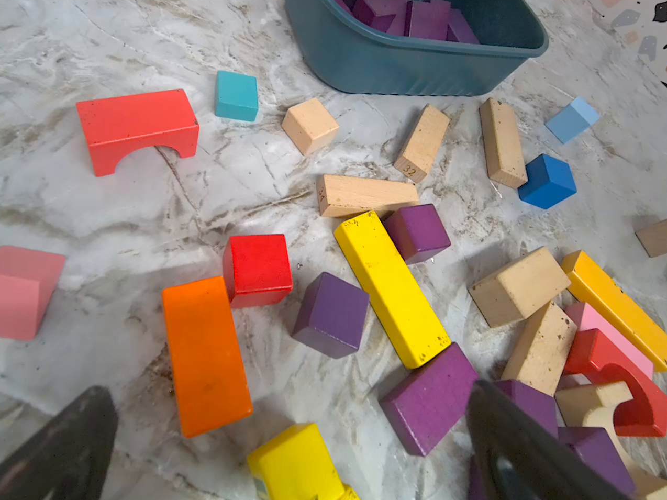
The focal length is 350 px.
In the photo, do the fingertips sit to the right or to the left of the orange block @ <208, 369>? Return JSON.
=> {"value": "right"}
Is the red block @ <128, 122> sitting left or right of the purple bar @ <424, 406> in the photo? Return JSON.
=> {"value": "left"}
From the camera's view, is the yellow bar @ <407, 317> to the right of my hand? Return JSON.
=> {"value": true}
